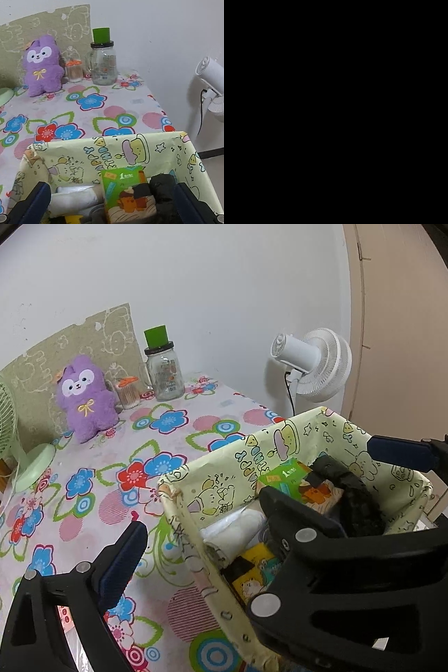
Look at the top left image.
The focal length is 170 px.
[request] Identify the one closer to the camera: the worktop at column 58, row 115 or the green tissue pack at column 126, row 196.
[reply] green tissue pack
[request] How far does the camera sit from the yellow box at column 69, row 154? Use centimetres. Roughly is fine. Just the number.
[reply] 19
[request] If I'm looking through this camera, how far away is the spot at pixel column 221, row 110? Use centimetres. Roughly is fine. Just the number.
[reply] 55
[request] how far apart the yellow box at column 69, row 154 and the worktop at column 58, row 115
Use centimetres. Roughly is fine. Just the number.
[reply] 24
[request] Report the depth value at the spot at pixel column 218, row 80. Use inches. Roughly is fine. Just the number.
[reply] 21
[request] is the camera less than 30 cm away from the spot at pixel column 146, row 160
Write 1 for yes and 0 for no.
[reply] 1
